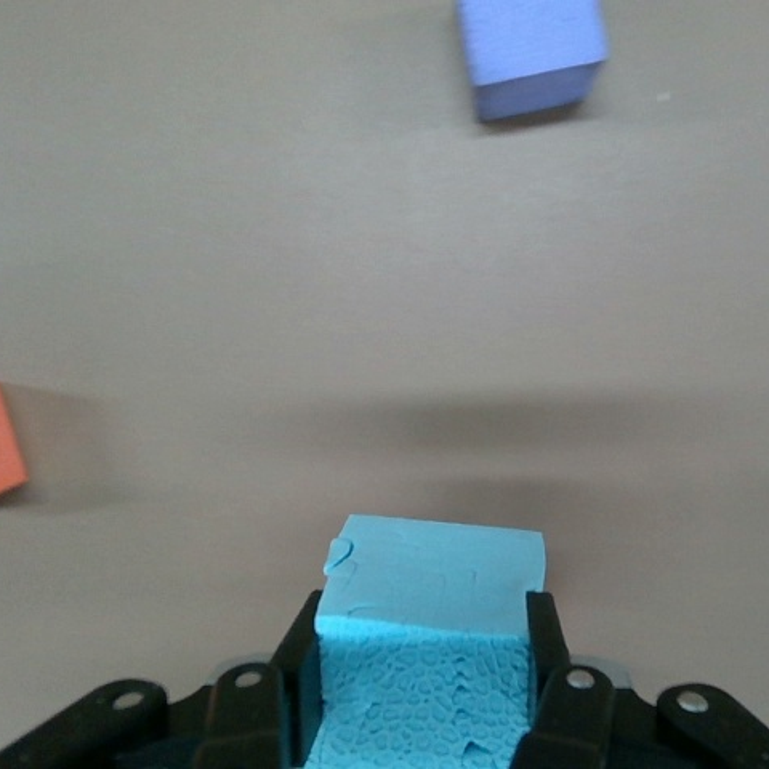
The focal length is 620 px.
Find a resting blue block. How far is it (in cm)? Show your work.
Position in the image: (534, 52)
Edges: (468, 61), (605, 34)
Size in the image = √((605 − 468)² + (61 − 34)²) = 140 px
Real size ≈ 6.1 cm
Distance from the camera = focal length × real size ÷ size in the image = 620 × 6.1 ÷ 140 = 27.0 cm
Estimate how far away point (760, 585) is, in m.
0.374
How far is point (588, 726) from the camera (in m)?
0.100
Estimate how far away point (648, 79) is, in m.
0.326
